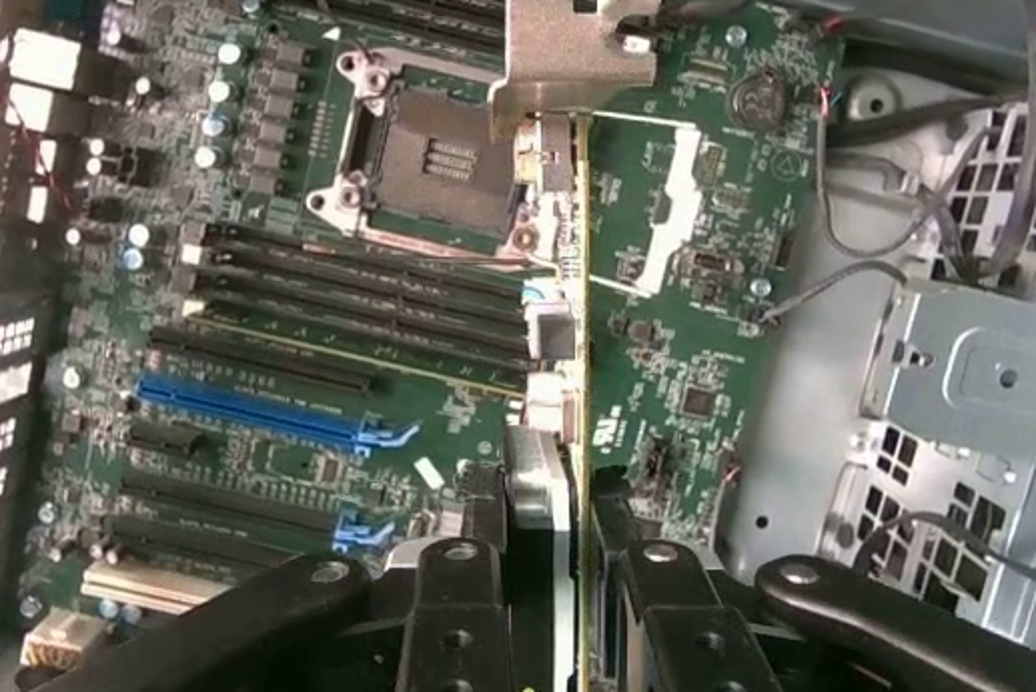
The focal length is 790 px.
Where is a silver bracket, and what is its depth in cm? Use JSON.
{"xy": [978, 370], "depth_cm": 24.4}
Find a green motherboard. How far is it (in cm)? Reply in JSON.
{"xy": [285, 370], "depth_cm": 31.6}
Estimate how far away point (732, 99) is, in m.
0.313
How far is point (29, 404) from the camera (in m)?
0.316
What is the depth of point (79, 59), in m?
0.284
